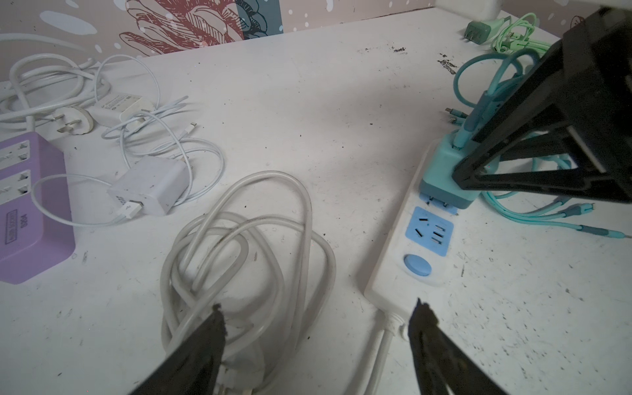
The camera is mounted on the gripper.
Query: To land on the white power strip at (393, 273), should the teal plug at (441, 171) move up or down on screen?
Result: down
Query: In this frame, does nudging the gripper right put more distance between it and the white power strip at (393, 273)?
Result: no
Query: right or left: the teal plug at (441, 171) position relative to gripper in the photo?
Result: right
